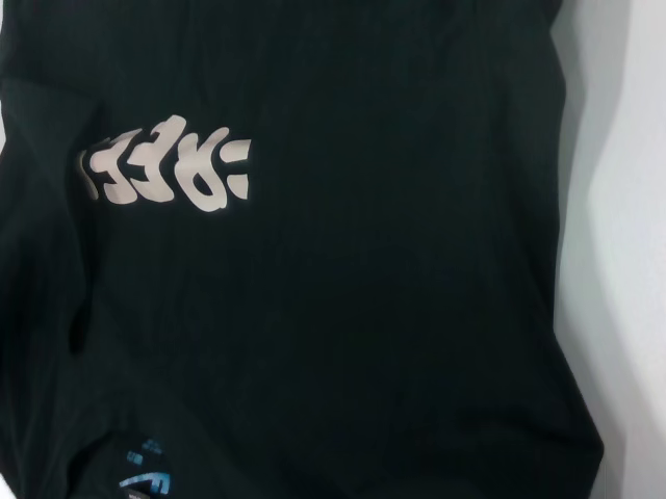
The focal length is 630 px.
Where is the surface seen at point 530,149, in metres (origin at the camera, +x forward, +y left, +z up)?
(0.212, -0.064, 0.034)

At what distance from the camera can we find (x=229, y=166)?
30.4cm

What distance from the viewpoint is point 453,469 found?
0.223 meters

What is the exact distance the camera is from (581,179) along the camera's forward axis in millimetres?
208

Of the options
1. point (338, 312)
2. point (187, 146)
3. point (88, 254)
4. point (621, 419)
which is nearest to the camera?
point (621, 419)

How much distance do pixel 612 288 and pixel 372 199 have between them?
0.095 m

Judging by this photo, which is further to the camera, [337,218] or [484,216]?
[337,218]

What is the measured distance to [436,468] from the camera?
227mm

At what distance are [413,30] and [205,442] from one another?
0.207 meters

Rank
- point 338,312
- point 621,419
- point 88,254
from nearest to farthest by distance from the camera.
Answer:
point 621,419
point 338,312
point 88,254

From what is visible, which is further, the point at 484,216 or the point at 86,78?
the point at 86,78

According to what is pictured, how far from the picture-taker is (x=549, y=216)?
211 mm

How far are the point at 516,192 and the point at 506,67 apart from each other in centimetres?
4.4

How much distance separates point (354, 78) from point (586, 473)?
0.172 m

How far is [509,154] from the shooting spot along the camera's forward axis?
0.217m

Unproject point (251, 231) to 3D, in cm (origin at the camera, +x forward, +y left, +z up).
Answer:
(29.8, 4.2, 1.0)

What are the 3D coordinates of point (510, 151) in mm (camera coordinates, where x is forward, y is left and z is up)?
(216, -59, 34)

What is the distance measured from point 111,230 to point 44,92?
0.115 metres

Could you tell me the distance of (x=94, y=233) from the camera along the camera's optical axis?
391 mm

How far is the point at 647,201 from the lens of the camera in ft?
0.634

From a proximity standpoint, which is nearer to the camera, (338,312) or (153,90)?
(338,312)

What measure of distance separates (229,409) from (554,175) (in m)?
0.178

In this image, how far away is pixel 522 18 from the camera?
0.711ft
